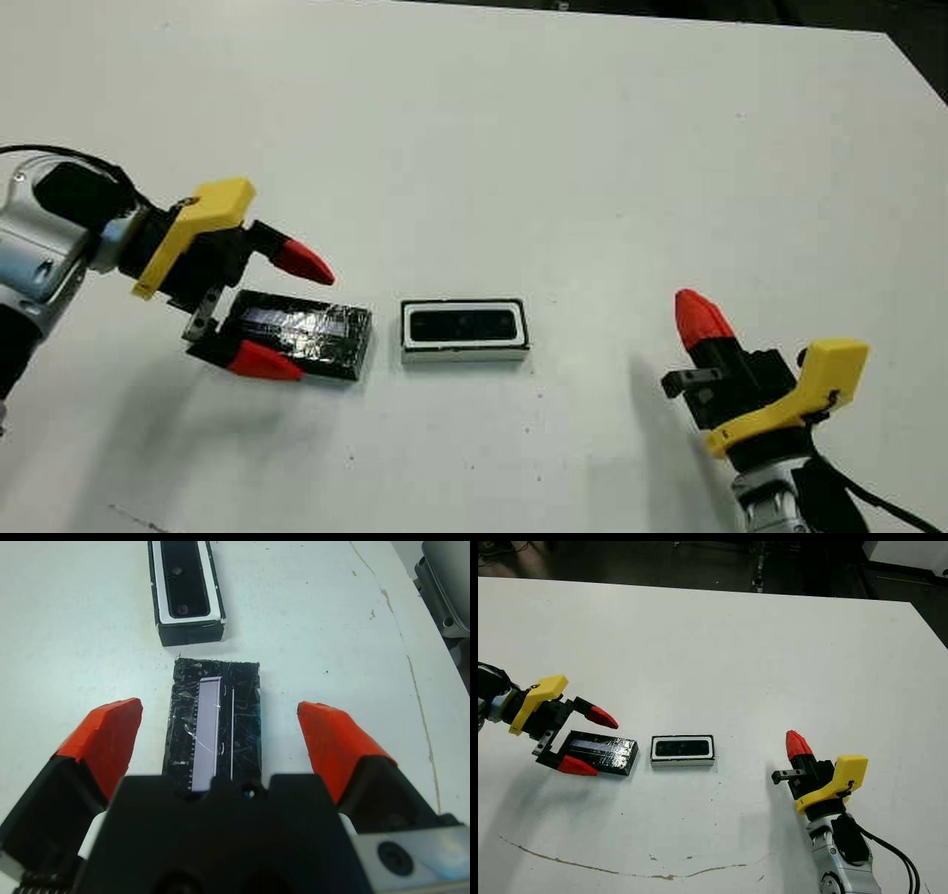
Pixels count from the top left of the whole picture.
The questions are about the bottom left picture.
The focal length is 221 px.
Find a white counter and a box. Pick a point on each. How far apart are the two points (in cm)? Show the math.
White counter: pixel (73, 636), depth ≈ 17.7 cm
Box: pixel (185, 592), depth ≈ 16.4 cm
Offset in the image plane ≈ 9.6 cm
Depth offset = 17.7 - 16.4 = 1.3 cm
Distance = sqrt(offset in the image plane^2 + depth offset^2) = sqrt(9.6^2 + 1.3^2) = 9.7 cm
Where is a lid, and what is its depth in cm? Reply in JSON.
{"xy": [214, 725], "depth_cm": 13.0}
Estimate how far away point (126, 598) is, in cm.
19.1
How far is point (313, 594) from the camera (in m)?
0.199
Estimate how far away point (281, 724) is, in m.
0.161
